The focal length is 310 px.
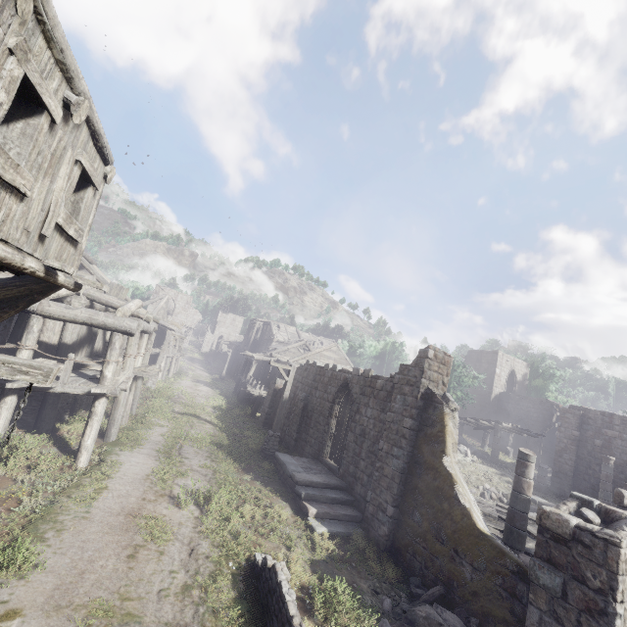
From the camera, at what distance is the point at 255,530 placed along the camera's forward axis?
942 centimetres

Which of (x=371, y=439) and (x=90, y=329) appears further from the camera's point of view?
(x=90, y=329)

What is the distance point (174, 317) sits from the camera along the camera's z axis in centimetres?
5191

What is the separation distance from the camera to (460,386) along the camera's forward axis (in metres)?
31.7

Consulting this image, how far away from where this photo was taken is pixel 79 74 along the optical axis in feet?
16.0

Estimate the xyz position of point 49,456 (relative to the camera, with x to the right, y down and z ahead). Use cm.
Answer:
(-857, 463, 1018)

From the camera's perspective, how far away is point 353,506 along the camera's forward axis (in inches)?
483

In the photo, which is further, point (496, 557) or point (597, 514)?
point (496, 557)

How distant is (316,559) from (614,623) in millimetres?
6405

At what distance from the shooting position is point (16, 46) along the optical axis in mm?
3520

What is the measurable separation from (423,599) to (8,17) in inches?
522

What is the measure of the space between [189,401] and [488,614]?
2149cm

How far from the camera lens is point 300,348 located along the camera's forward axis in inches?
1907

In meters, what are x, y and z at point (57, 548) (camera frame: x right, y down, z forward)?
(-5.31, 4.87, 6.50)

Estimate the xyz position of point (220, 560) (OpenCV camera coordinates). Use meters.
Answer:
(-2.20, 5.87, 7.45)

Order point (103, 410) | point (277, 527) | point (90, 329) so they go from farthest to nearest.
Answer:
point (90, 329) → point (103, 410) → point (277, 527)

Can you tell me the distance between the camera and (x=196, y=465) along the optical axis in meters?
12.1

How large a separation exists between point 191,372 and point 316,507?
1511 inches

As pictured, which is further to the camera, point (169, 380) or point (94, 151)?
point (169, 380)

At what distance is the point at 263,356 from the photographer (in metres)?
34.8

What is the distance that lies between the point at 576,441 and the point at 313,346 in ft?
123

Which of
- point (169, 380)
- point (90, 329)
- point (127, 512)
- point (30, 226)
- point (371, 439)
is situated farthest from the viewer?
point (169, 380)

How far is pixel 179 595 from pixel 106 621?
130 centimetres
